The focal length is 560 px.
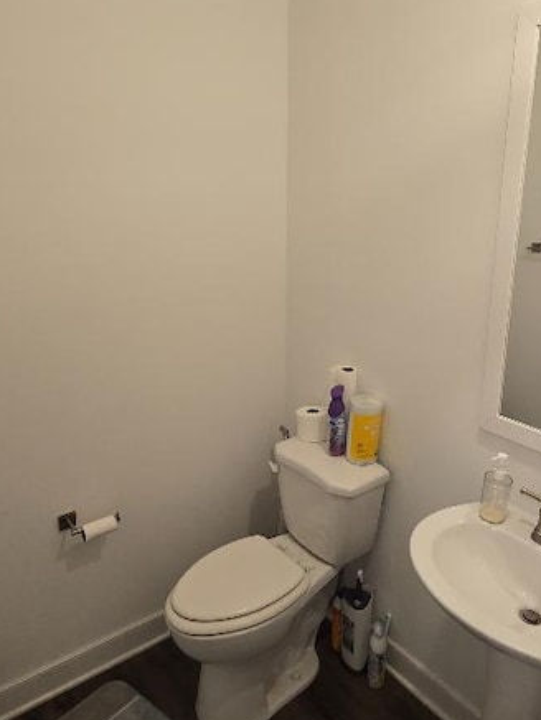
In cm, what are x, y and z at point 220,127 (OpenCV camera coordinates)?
(-15, -76, 179)

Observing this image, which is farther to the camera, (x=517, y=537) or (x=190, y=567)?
(x=190, y=567)

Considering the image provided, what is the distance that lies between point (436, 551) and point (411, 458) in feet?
1.40

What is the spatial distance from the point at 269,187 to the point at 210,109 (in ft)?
1.07

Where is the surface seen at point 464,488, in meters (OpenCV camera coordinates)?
(0.56, 0.36, 1.56)

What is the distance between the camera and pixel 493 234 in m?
1.37

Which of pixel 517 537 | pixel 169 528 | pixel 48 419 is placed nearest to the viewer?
pixel 517 537

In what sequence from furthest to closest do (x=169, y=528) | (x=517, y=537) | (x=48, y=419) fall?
(x=169, y=528)
(x=48, y=419)
(x=517, y=537)

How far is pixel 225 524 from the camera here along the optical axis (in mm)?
2192

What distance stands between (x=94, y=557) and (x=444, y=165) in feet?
5.33

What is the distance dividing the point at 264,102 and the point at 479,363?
3.72 ft

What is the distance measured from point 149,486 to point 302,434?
54 centimetres

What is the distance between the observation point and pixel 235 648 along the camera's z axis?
5.25 feet

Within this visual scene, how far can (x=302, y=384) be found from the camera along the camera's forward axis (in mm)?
2118

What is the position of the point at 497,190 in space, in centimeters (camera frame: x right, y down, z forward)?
(58, -43, 133)

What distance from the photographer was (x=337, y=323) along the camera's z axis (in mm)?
1895

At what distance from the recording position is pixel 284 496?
1944 mm

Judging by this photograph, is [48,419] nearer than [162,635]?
Yes

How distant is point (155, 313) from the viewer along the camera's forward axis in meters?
1.82

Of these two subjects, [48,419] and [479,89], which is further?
[48,419]

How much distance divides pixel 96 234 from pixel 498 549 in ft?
4.54

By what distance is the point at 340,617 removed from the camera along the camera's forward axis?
77.9 inches

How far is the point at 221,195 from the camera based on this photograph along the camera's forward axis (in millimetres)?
1850
